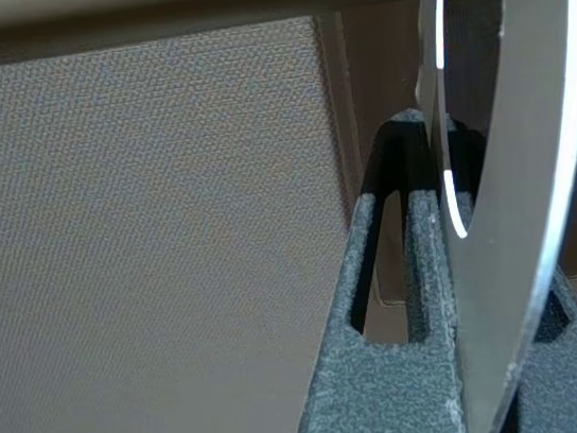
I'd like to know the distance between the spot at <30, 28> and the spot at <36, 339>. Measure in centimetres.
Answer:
Roughly 18.3 centimetres.
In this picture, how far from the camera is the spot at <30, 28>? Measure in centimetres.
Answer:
8.5 centimetres or so.
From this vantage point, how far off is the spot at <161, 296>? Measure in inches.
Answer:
It's roughly 9.3 inches from the lens.
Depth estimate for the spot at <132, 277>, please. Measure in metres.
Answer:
That's 0.229 metres.
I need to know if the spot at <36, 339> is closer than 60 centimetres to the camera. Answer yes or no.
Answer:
yes
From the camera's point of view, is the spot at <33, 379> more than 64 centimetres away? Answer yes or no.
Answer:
no
